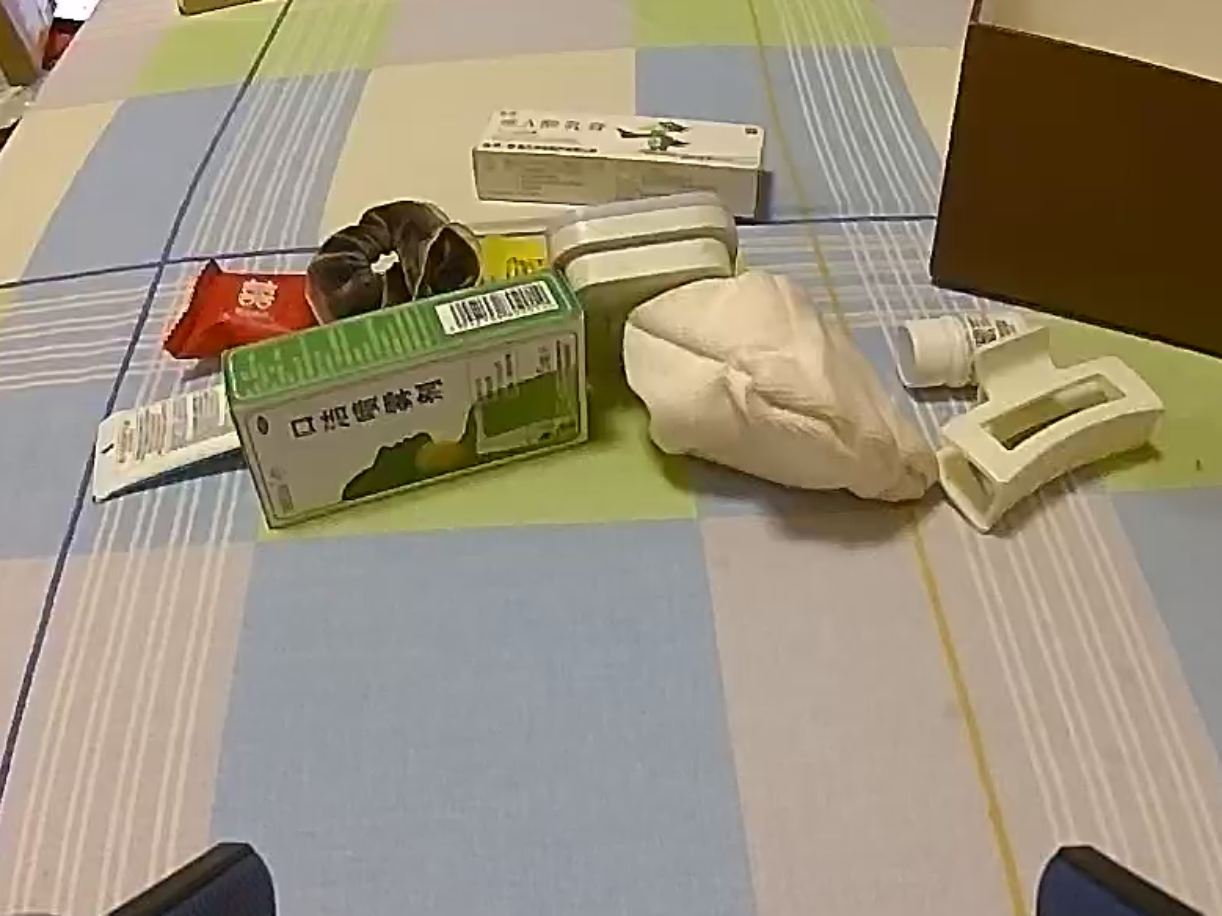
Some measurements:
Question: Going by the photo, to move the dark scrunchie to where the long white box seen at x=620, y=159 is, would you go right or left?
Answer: right

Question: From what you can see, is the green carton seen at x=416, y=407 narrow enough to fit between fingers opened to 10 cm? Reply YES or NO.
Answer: YES

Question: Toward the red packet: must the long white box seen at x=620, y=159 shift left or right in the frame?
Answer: left

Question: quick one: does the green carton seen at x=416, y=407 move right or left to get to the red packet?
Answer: left

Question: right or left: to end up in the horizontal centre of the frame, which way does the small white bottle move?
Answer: left

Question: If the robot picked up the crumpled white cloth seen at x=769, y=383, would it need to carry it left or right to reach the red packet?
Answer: left

